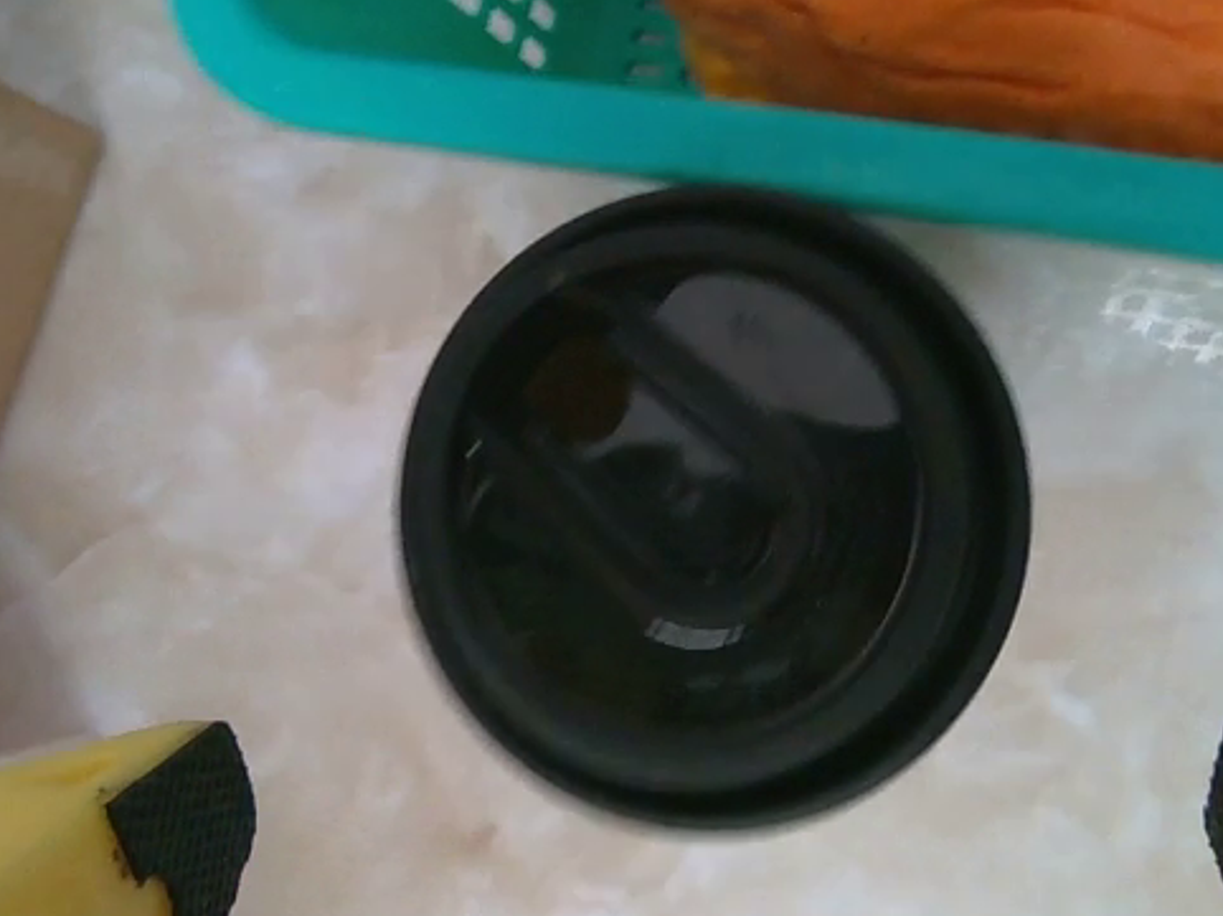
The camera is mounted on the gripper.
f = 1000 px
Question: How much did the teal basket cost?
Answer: I can't tell the basket's price from what I see.

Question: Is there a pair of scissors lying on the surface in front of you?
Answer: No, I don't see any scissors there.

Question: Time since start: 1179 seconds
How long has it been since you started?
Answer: It has been 1179 seconds since I started.

Question: Does the thing near (716, 577) have a width larger than 10 centimetres? Return a boolean.
Answer: False

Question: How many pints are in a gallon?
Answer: Eight pints

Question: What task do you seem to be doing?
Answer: Reaching for a round black object

